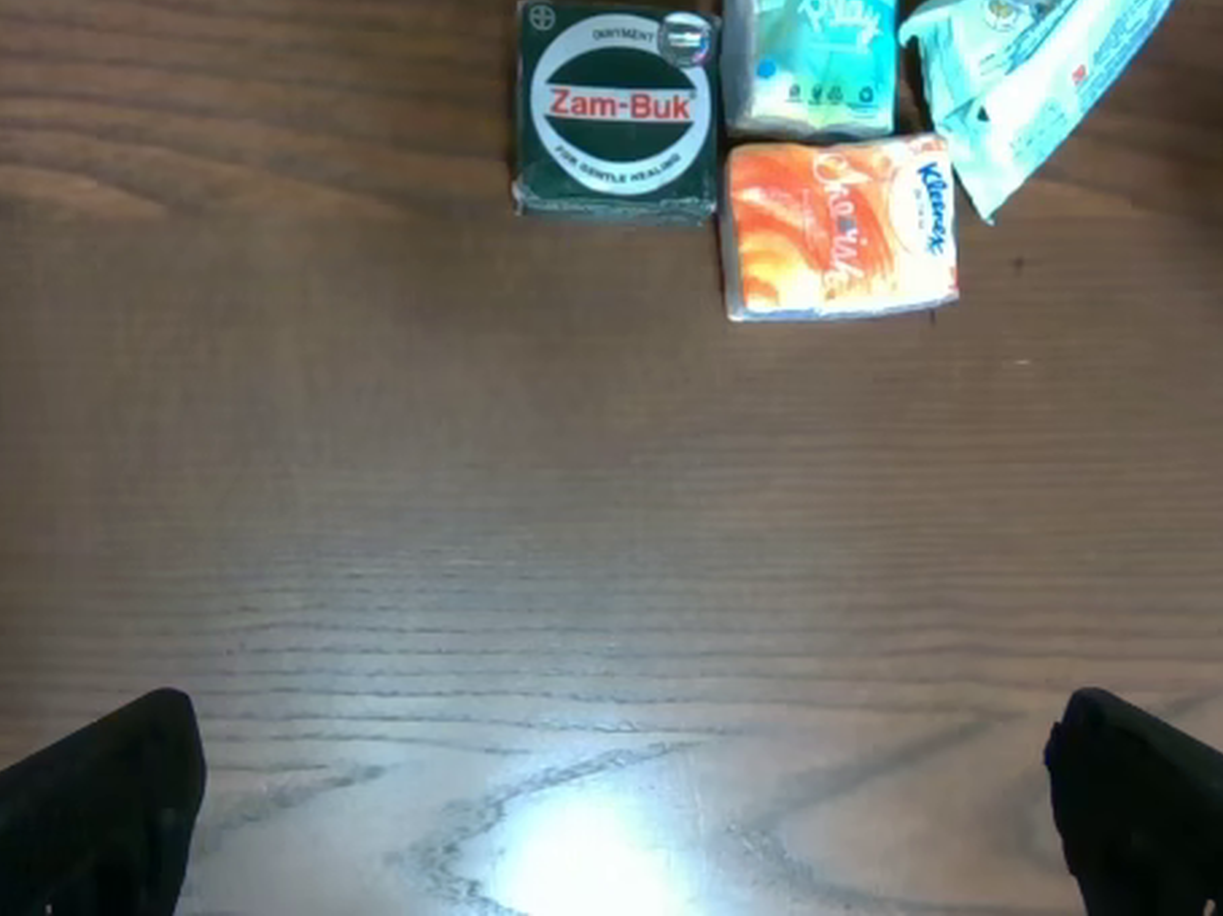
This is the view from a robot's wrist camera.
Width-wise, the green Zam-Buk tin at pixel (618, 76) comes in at 6 cm.
